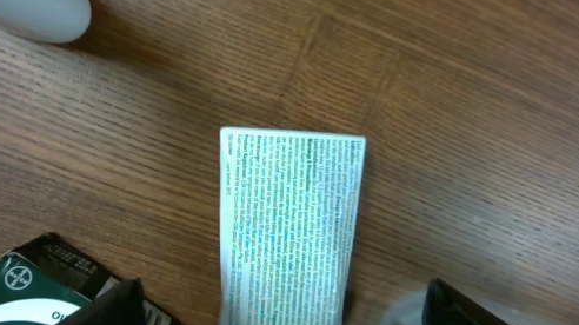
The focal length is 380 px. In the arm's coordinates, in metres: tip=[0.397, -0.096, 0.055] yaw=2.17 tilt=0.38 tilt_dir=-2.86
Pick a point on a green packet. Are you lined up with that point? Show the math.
Green packet: at (44, 280)
Where the gripper would land: (269, 245)
Gap right in the picture ≈ -0.077 m
Gap up in the picture ≈ -0.009 m
Picture right, in the arm's axes = (cos(yaw), sin(yaw)) = (cos(2.17), sin(2.17)) = (-0.564, 0.826)
Picture up, in the arm's axes = (-sin(yaw), cos(yaw)) = (-0.826, -0.564)
Move = gap right × picture right + gap up × picture up = -0.077 × (-0.564, 0.826) + (-0.009) × (-0.826, -0.564) = (0.051, -0.059) m
New position = tip + move = (0.397, -0.096) + (0.051, -0.059) = (0.448, -0.155) m
Length of the move = √(0.051² + (-0.059)²) = 0.078 m
Lined up (within 0.02 m)? 0.078 ≥ 0.02, so no
